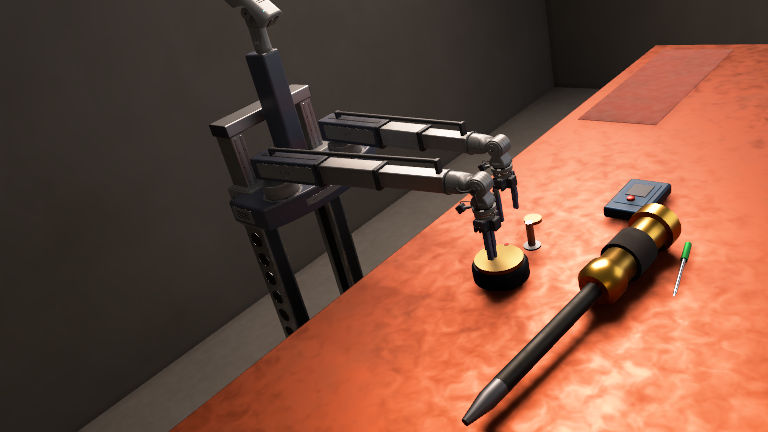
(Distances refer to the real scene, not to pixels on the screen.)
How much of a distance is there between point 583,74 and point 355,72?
2451 mm

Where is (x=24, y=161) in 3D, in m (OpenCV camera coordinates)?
(-1.526, -0.231, 2.759)

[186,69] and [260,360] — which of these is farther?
[186,69]

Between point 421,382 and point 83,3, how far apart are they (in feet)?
7.438

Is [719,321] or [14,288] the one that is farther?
[14,288]

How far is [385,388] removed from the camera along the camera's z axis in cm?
167.0

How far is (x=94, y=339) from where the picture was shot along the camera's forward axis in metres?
3.115

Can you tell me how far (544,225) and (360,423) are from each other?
0.975 metres

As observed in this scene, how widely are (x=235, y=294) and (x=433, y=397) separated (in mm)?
2280

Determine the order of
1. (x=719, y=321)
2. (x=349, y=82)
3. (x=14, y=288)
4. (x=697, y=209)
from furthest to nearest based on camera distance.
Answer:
(x=349, y=82), (x=14, y=288), (x=697, y=209), (x=719, y=321)

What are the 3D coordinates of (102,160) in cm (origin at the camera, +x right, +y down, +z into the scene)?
(-129.9, -25.6, 299.9)

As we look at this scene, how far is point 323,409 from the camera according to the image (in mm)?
1654

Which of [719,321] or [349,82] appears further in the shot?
[349,82]

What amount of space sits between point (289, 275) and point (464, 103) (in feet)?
8.732

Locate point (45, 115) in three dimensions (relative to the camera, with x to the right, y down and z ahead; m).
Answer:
(-1.452, -0.431, 2.789)

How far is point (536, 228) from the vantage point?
2184mm

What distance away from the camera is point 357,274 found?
9.862 feet

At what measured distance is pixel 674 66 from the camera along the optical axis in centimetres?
320.4

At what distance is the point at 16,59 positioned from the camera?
105.22 inches

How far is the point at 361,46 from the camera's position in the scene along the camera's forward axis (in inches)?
159.54

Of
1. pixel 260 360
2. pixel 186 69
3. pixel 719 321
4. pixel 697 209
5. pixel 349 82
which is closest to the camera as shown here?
pixel 719 321

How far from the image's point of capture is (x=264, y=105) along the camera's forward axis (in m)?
2.437

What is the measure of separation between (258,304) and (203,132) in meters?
1.049
